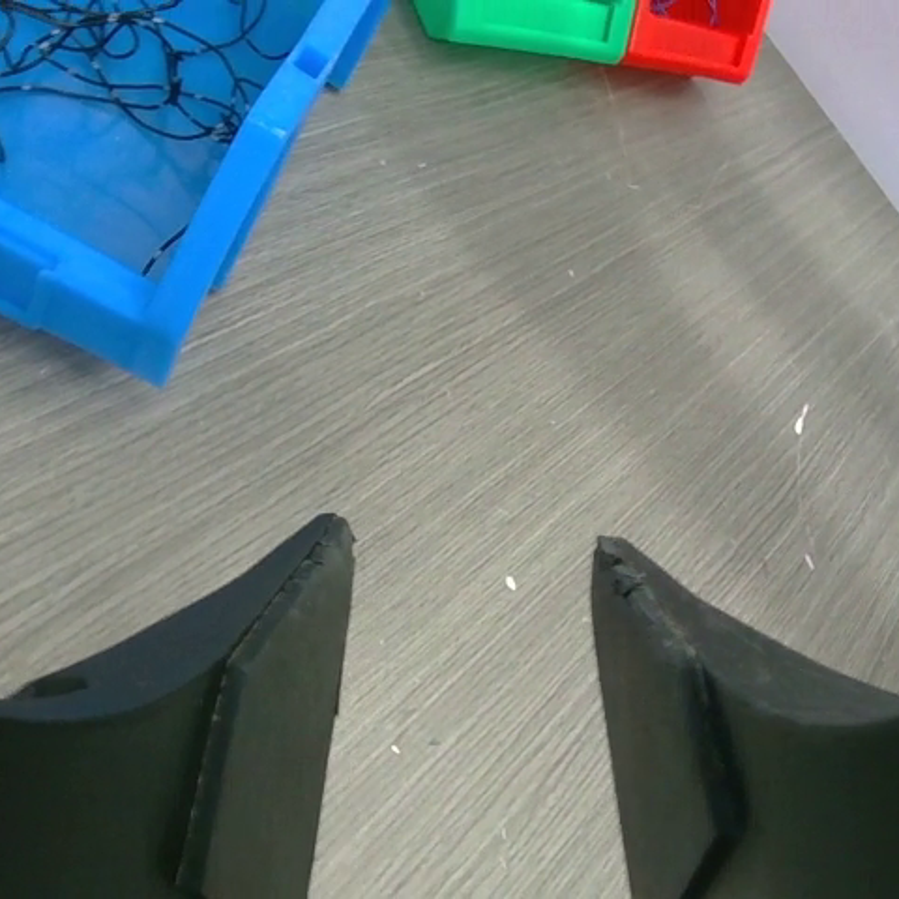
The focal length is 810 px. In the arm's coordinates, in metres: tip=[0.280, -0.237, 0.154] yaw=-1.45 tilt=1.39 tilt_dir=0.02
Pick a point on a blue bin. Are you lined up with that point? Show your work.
Blue bin: at (36, 229)
Going straight down, the gripper lands at: (263, 695)
Error right in the image ≈ -0.094 m
Error up in the image ≈ 0.107 m
Image right, in the arm's axes = (cos(yaw), sin(yaw)) = (cos(-1.45), sin(-1.45)) = (0.121, -0.993)
Image up, in the arm's axes = (-sin(yaw), cos(yaw)) = (0.993, 0.121)
Move = error right × image right + error up × image up = -0.094 × (0.121, -0.993) + 0.107 × (0.993, 0.121) = (0.095, 0.106) m
Target = tip + move = (0.280, -0.237) + (0.095, 0.106) = (0.375, -0.131) m
Distance to move = √(0.095² + 0.106²) = 0.142 m
Lined up (within 0.02 m)? 0.142 ≥ 0.02, so no
